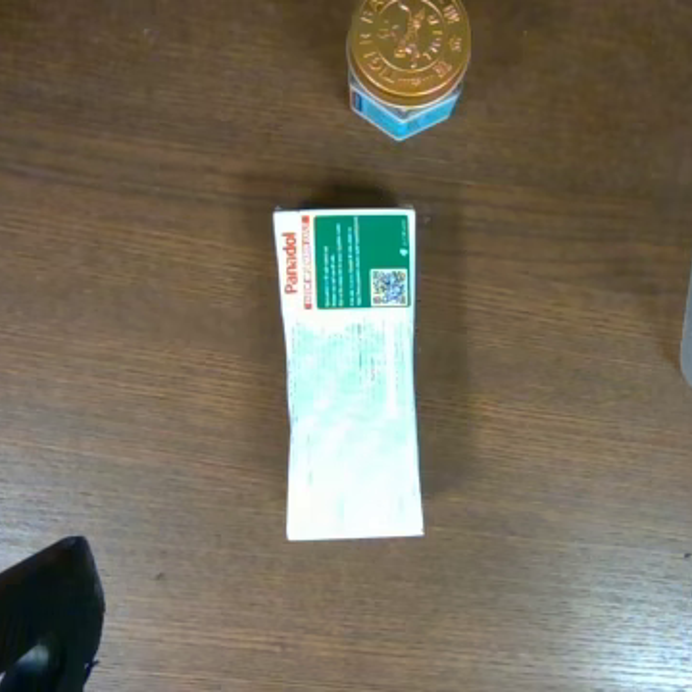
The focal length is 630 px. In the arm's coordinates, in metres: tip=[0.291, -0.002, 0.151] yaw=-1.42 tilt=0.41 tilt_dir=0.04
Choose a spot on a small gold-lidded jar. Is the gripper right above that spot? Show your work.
Small gold-lidded jar: at (408, 41)
Where the gripper would land: (387, 424)
Gap right in the picture ≈ 0.005 m
Gap up in the picture ≈ 0.127 m
Picture right, in the arm's axes = (cos(yaw), sin(yaw)) = (cos(-1.42), sin(-1.42)) = (0.150, -0.989)
Picture up, in the arm's axes = (-sin(yaw), cos(yaw)) = (0.989, 0.150)
Move = gap right * picture right + gap up * picture up = 0.005 * (0.150, -0.989) + 0.127 * (0.989, 0.150) = (0.126, 0.014) m
Target = tip + move = (0.291, -0.002) + (0.126, 0.014) = (0.417, 0.012) m
Distance to move = sqrt(0.126^2 + 0.014^2) = 0.127 m
Lined up (within 0.02 m)? 0.127 >= 0.02, so no
